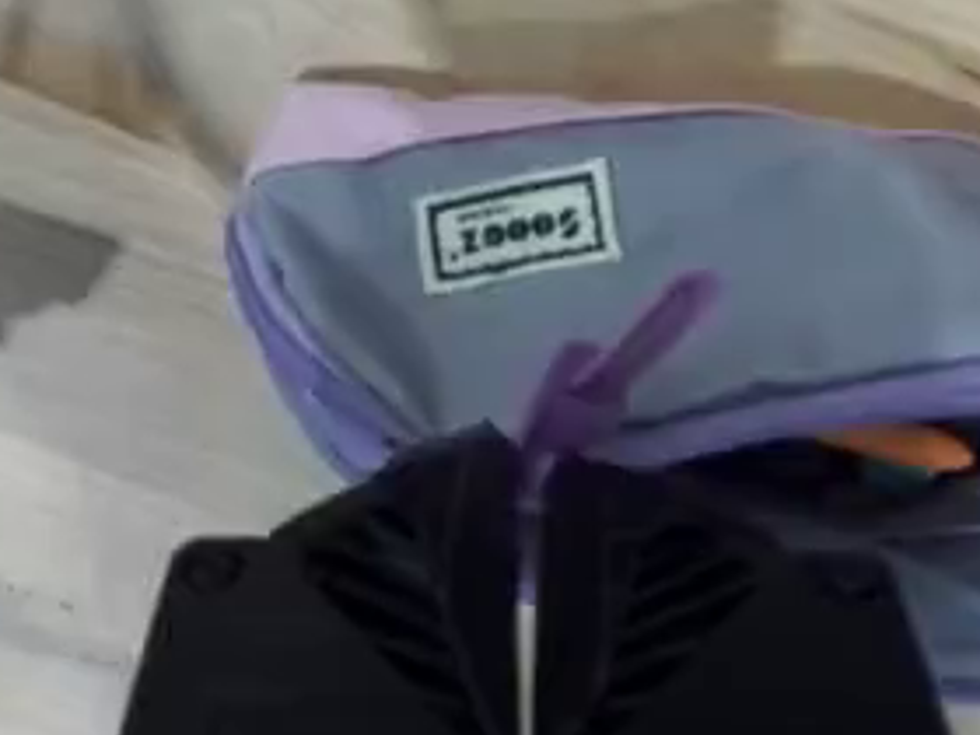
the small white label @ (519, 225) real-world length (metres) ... 0.038
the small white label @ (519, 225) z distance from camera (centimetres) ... 25.2
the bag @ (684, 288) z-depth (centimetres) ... 23.8
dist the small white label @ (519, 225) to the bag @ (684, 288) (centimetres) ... 3.6
